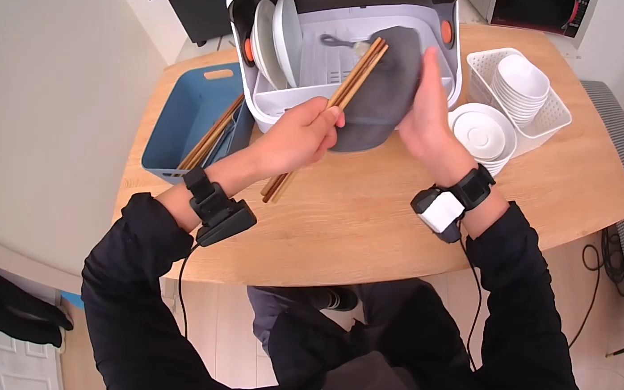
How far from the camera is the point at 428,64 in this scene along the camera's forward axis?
26.1cm

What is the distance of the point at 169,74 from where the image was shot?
66.1 cm

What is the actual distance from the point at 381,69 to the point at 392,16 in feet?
0.929

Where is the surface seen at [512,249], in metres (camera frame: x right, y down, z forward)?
(0.222, 0.068, 0.242)

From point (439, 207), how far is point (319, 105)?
0.174 meters

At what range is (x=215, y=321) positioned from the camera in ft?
3.877

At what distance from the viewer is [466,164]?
25.9cm

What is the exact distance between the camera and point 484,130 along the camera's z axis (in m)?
0.355

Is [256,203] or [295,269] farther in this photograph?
[256,203]

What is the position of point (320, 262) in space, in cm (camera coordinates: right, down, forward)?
(1.2, 10.1, 39.9)

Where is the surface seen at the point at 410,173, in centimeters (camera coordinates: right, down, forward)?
(16.2, -3.3, 43.3)

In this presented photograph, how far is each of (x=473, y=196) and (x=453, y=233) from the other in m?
0.049

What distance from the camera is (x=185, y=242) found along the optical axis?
0.842ft

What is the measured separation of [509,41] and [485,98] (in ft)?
1.383

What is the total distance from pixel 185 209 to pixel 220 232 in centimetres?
6.1

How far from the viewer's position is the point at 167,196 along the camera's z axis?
9.56 inches

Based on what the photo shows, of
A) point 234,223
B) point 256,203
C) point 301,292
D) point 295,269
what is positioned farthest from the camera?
point 301,292

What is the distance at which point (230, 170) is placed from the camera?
9.96 inches

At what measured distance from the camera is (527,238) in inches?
9.37

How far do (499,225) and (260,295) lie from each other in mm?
600

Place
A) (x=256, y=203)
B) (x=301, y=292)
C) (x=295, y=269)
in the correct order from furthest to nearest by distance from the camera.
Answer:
(x=301, y=292) → (x=256, y=203) → (x=295, y=269)

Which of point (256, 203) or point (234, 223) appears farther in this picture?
point (256, 203)
